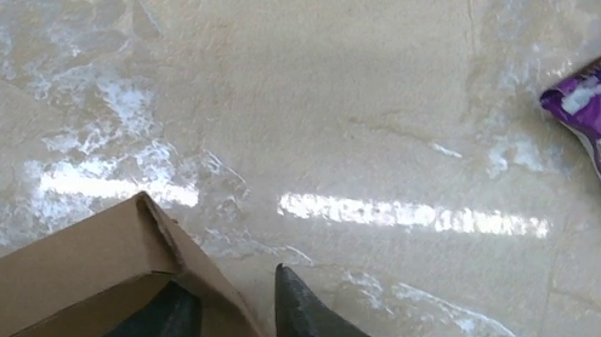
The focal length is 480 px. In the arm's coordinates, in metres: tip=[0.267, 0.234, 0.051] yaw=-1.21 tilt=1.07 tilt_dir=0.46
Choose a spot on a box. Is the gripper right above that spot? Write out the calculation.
Box: pixel (89, 263)
Where the gripper would land: (256, 284)
Error right in the image ≈ -0.026 m
Error up in the image ≈ 0.001 m
Image right, in the arm's axes = (cos(yaw), sin(yaw)) = (cos(-1.21), sin(-1.21)) = (0.353, -0.936)
Image up, in the arm's axes = (-sin(yaw), cos(yaw)) = (0.936, 0.353)
Move = error right × image right + error up × image up = -0.026 × (0.353, -0.936) + 0.001 × (0.936, 0.353) = (-0.008, 0.025) m
Target = tip + move = (0.267, 0.234) + (-0.008, 0.025) = (0.259, 0.259) m
Length of the move = √((-0.008)² + 0.025²) = 0.026 m
Lined up (within 0.02 m)? 0.026 ≥ 0.02, so no
